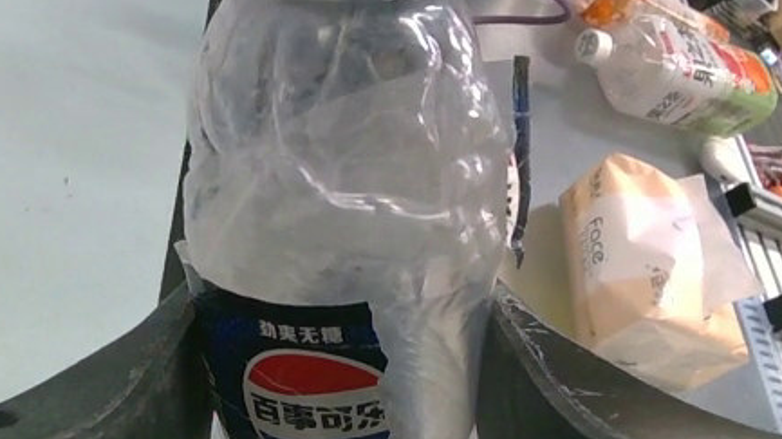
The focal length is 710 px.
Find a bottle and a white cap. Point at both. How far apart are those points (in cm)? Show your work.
Bottle: at (345, 179), depth ≈ 9.6 cm
White cap: at (595, 44), depth ≈ 62.3 cm
Difference across the image ≈ 25.2 cm
Depth difference = 62.3 − 9.6 = 52.7 cm
Straight-line distance = √(difference across the image² + depth difference²) = √(25.2² + 52.7²) = 58.4 cm
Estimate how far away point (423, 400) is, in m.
0.113
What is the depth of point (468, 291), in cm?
10.8
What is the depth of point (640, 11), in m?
0.658
